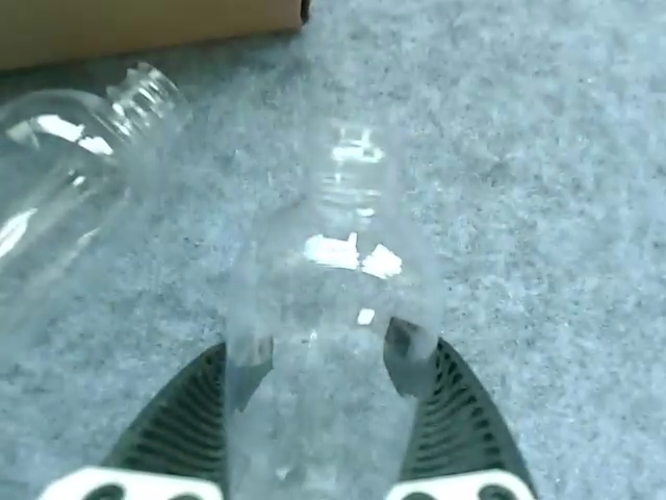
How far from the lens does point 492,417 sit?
3.62 inches

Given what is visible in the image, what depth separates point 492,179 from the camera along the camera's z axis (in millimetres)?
156

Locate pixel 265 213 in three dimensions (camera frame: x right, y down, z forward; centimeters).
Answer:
(-2.4, -1.2, 14.4)

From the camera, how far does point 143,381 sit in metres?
0.133

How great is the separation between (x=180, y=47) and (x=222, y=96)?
0.82 inches

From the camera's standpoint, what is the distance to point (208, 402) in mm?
98

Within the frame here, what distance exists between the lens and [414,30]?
0.530 ft

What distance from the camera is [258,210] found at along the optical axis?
0.475 feet

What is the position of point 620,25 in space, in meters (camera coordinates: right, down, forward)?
(0.101, -0.083, 0.172)

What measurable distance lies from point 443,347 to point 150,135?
106 mm

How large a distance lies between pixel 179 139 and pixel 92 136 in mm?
25

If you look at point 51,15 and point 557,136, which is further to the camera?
point 557,136

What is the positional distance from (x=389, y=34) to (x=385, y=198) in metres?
0.061

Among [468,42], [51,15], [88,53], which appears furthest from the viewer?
[468,42]

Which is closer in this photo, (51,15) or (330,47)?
(51,15)

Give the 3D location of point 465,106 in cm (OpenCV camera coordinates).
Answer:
(4.1, -4.9, 15.9)

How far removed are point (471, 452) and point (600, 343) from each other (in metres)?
0.090

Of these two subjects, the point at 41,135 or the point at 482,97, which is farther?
the point at 482,97

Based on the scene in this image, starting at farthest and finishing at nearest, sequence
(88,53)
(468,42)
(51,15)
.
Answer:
(468,42) > (88,53) > (51,15)

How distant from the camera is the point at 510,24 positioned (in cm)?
16.7

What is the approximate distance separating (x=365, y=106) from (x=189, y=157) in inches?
2.31

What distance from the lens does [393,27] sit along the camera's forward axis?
0.161 m

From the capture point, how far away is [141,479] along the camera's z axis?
7.3 centimetres
